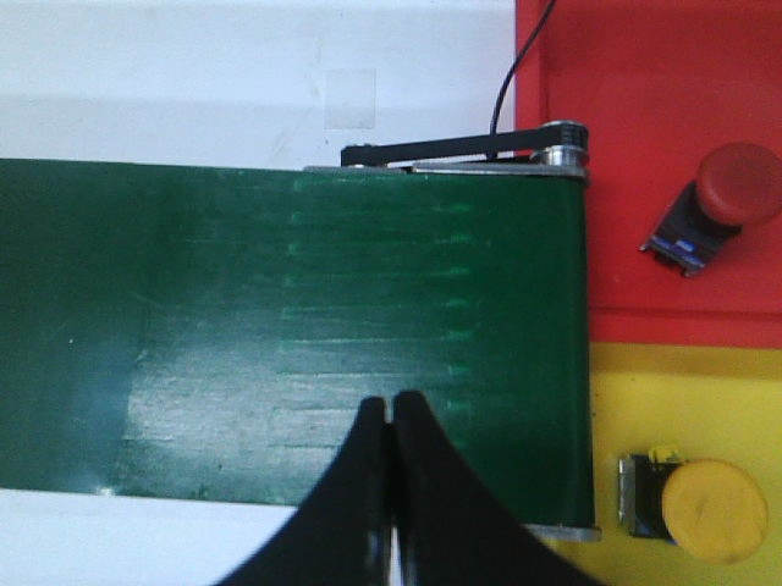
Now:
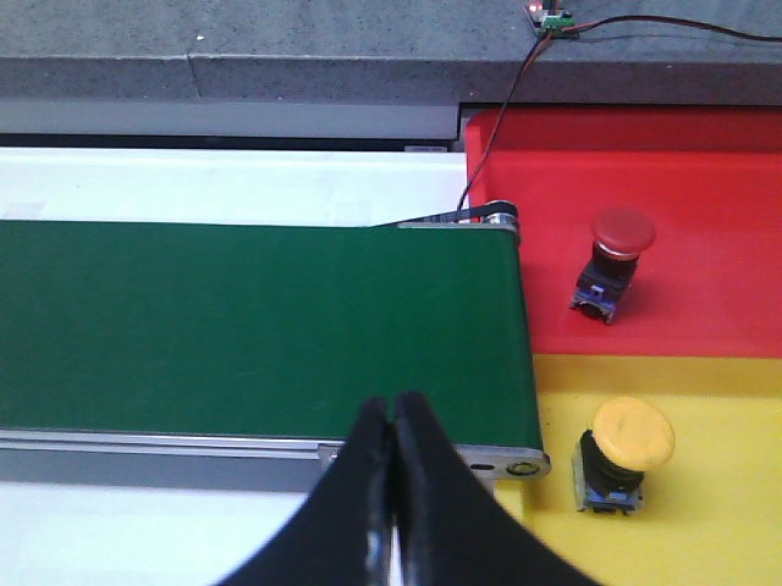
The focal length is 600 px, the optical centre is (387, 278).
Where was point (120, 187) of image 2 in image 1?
[33, 43]
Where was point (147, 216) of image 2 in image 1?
[75, 94]
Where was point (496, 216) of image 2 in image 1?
[557, 150]
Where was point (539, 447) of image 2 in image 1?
[590, 521]
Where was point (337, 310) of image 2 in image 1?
[333, 311]
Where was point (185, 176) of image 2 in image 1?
[118, 23]
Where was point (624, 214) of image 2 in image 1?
[749, 158]
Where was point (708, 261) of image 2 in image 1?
out of view
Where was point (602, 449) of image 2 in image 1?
[673, 534]
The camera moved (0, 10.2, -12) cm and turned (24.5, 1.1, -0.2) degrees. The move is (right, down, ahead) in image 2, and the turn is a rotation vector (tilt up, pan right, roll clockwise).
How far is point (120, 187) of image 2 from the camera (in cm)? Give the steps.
Same point in image 1: (33, 43)
Lens distortion: small
Corrected for the turn = (33, 43) rotated by (-24.5, -1.1, 0.2) degrees = (43, 308)
Disparity in y = 308 − 187 = 121 px
Pixels from centre = 308 − 278 = 30 px
Depth = (focal length × move down − pixels from centre × move ahead) ÷ disparity = (600 × 10.2 − 30 × (-12)) ÷ 121 = (6120 − (-360)) ÷ 121 = 6480 ÷ 121 = 53.6 cm
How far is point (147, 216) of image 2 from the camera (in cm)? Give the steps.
Same point in image 1: (75, 94)
Lens distortion: small
Corrected for the turn = (75, 94) rotated by (-24.5, -1.1, 0.2) degrees = (72, 355)
Disparity in y = 355 − 216 = 139 px
Pixels from centre = 355 − 278 = 77 px
Depth = (focal length × move down − pixels from centre × move ahead) ÷ disparity = (600 × 10.2 − 77 × (-12)) ÷ 139 = (6120 − (-924)) ÷ 139 = 7044 ÷ 139 = 50.7 cm
